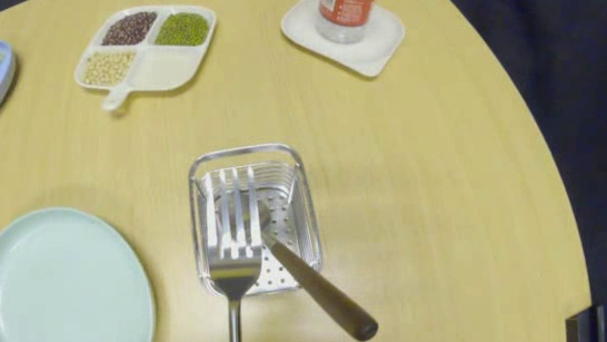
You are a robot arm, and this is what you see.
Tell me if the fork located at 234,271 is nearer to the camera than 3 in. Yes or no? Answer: No.
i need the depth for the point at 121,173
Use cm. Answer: Somewhere near 31.5 cm.
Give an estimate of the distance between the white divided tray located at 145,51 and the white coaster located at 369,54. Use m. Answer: They're about 0.260 m apart.
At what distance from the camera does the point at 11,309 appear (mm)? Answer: Estimated at 229 mm.
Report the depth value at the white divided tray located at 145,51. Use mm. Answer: It's about 369 mm away.
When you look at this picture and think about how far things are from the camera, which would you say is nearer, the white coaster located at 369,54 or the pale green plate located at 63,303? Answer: That's the pale green plate.
